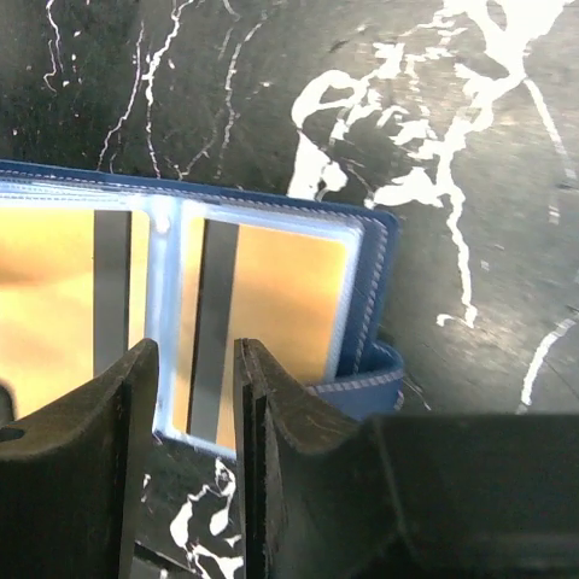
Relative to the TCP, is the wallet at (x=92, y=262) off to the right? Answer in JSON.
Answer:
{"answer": false}
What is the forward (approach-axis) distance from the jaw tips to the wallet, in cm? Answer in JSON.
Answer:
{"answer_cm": 3.1}
